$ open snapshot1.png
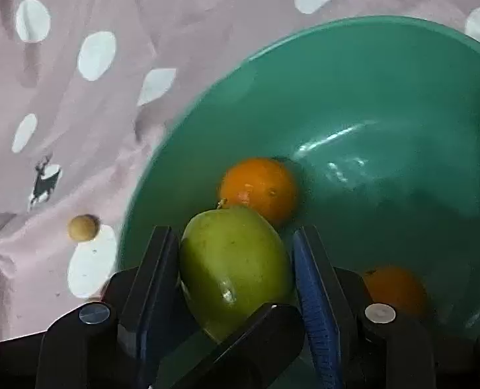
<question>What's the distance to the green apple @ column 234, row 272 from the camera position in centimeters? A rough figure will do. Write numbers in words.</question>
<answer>eleven centimetres</answer>
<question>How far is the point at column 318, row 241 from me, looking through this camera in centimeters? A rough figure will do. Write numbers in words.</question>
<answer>eleven centimetres</answer>
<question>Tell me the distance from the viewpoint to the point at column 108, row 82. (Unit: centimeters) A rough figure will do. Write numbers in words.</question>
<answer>forty-eight centimetres</answer>
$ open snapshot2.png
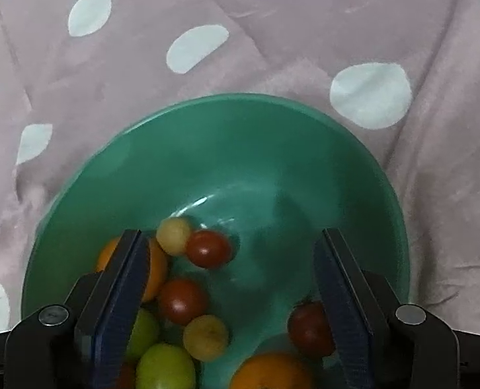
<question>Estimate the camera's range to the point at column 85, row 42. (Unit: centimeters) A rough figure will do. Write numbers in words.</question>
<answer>forty-four centimetres</answer>
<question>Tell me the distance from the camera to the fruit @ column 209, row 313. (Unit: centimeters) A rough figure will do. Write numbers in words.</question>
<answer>twenty-five centimetres</answer>
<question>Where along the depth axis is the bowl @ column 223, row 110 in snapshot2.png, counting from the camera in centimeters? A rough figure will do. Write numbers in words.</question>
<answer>twenty-three centimetres</answer>
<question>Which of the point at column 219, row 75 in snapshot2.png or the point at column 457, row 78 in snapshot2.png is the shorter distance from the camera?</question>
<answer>the point at column 457, row 78 in snapshot2.png</answer>
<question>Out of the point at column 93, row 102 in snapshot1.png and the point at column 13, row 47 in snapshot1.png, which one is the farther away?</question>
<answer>the point at column 13, row 47 in snapshot1.png</answer>
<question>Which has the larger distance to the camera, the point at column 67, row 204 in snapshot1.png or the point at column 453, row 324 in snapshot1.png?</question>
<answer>the point at column 67, row 204 in snapshot1.png</answer>
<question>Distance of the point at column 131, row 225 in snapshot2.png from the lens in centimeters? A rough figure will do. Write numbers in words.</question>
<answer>twenty-seven centimetres</answer>
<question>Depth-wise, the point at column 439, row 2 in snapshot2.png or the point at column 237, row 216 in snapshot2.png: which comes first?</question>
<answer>the point at column 237, row 216 in snapshot2.png</answer>
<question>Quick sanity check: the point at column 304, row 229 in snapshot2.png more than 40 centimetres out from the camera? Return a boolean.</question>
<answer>false</answer>
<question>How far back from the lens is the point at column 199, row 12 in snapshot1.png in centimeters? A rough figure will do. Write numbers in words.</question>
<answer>forty-three centimetres</answer>
